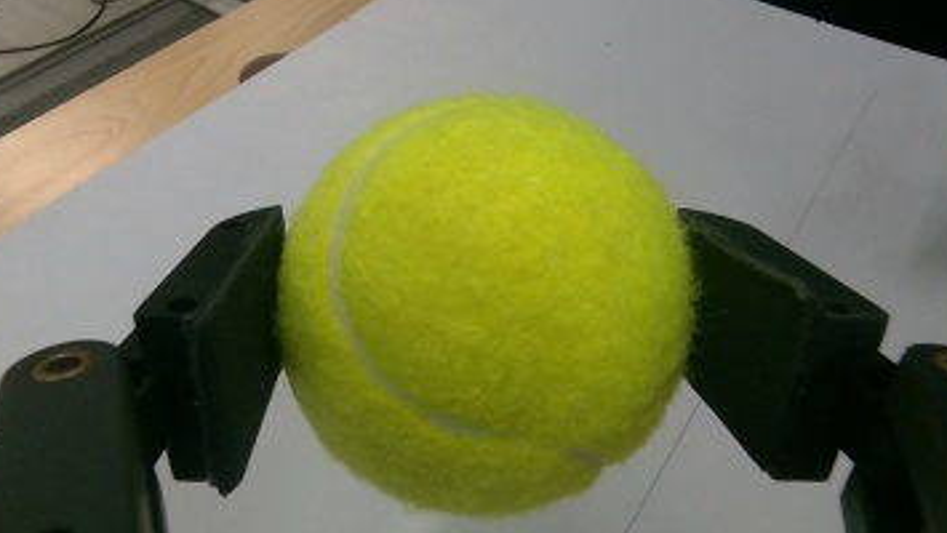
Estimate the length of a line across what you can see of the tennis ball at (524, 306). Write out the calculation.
Physical size ≈ 6.7 cm
Edge pixels: (281, 306), (692, 306)
Size in pixels = 692 - 281 = 411 px
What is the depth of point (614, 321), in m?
0.084
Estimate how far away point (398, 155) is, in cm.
8.9
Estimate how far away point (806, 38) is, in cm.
37.7
